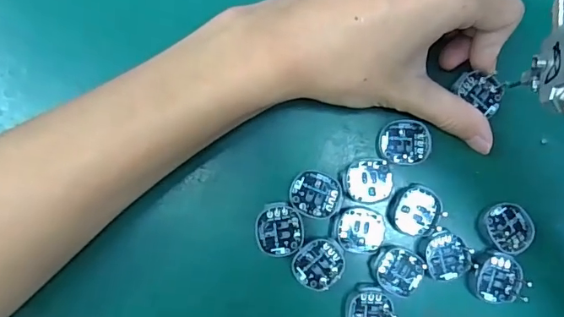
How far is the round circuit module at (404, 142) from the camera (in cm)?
26.1
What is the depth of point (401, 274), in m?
0.26
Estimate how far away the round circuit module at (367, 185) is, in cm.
25.9
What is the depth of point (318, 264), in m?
0.25
